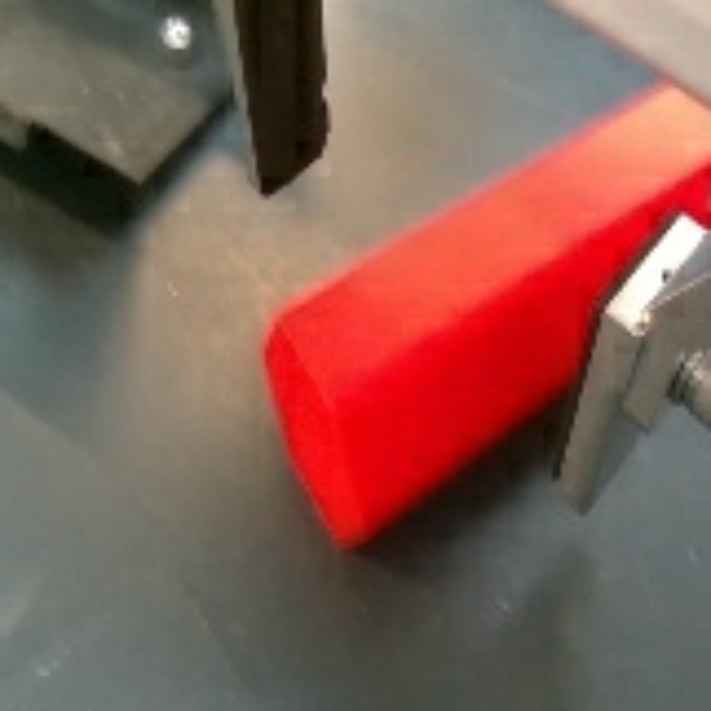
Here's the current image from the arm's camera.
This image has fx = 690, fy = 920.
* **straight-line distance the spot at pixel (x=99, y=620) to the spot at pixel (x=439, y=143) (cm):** 14.4
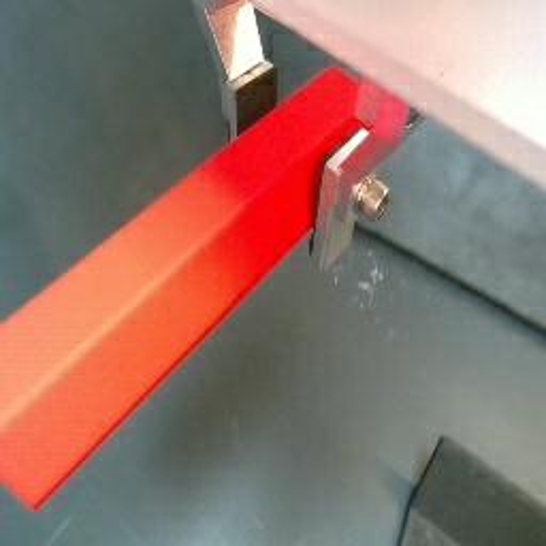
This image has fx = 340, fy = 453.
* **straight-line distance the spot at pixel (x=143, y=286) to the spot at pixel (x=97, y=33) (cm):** 24.7
